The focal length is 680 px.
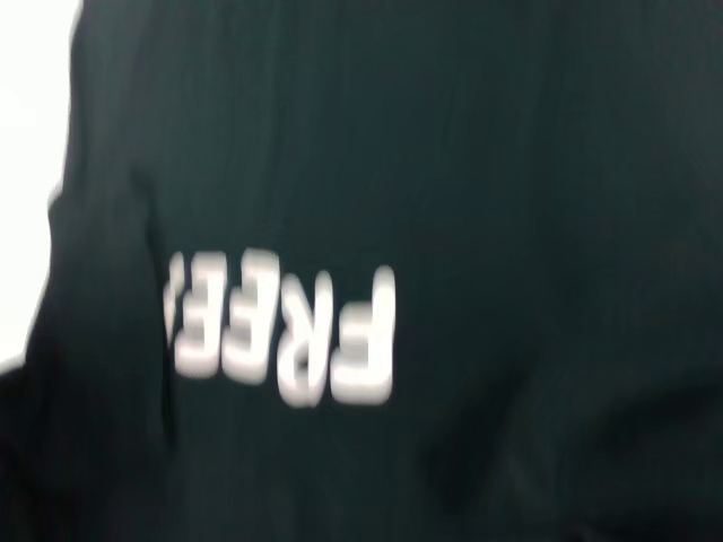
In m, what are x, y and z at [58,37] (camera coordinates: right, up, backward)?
(-0.236, 0.180, -0.527)

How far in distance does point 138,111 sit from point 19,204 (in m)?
0.147

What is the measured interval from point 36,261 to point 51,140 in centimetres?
9.1

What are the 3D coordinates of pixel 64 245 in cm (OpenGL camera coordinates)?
(-20.6, 1.9, -47.0)

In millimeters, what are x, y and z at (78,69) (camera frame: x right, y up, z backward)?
(-209, 147, -498)

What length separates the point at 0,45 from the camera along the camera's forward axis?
0.590 m

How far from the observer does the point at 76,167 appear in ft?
1.569

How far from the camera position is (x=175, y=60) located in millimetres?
430

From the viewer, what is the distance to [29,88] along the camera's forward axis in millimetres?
543

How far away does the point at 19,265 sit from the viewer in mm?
502

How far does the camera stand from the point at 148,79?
444 mm

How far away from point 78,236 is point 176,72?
0.130 meters

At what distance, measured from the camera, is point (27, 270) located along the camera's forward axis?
494 millimetres

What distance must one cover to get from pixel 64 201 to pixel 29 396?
0.135 metres

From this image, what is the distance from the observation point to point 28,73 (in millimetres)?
548

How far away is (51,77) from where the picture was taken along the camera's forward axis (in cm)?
52.3
